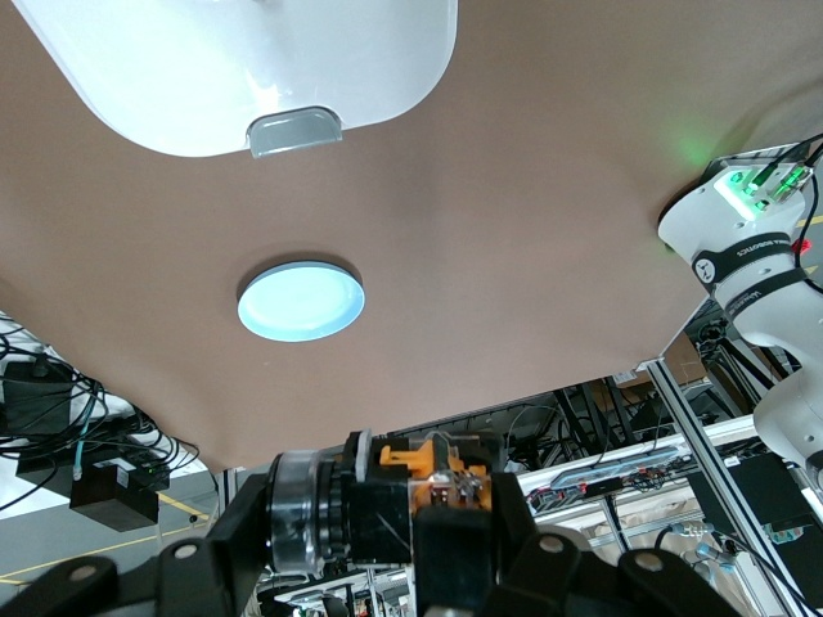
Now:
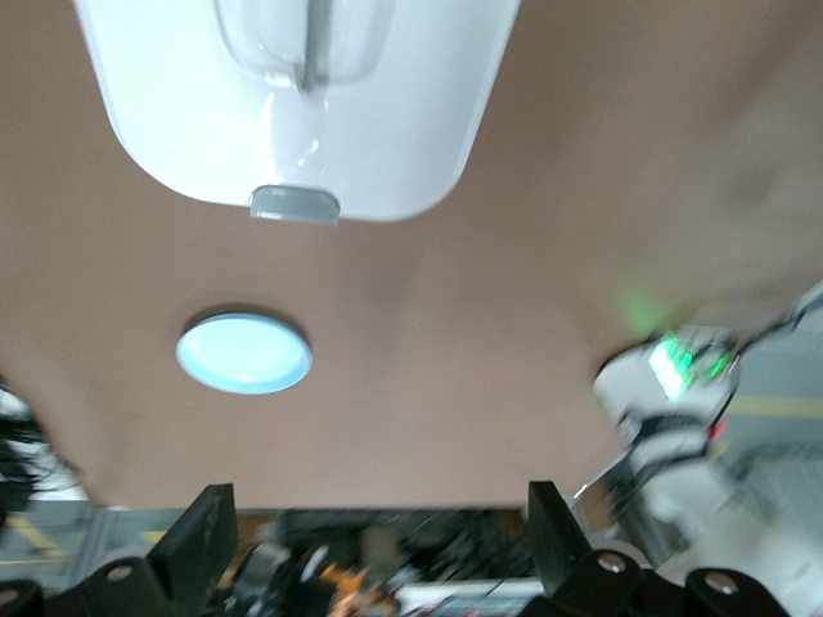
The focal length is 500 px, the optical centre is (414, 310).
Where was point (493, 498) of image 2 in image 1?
[579, 375]
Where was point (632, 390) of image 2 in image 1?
[699, 229]
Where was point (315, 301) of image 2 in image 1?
[350, 231]
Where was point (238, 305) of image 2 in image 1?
[278, 257]
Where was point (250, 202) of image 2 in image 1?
[248, 143]
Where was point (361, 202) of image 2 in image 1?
[360, 108]
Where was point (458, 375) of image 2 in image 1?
[513, 265]
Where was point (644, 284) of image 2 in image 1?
[691, 110]
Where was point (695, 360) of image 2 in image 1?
[764, 179]
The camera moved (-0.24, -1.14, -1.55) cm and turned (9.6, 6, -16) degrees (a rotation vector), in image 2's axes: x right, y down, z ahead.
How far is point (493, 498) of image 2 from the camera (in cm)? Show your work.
In image 1: (579, 375)
Lens distortion: small
Corrected for the turn = (579, 375) rotated by (-9.6, -6, 16) degrees = (493, 496)
Shift in y = 496 − 498 = -2 px, too small to triangulate
Depth ≈ 131.4 cm
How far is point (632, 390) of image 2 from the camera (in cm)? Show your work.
In image 1: (699, 229)
Lens distortion: small
Corrected for the turn = (699, 229) rotated by (-9.6, -6, 16) degrees = (633, 385)
Shift in y = 385 − 390 = -5 px, too small to triangulate
Depth ≈ 80.2 cm
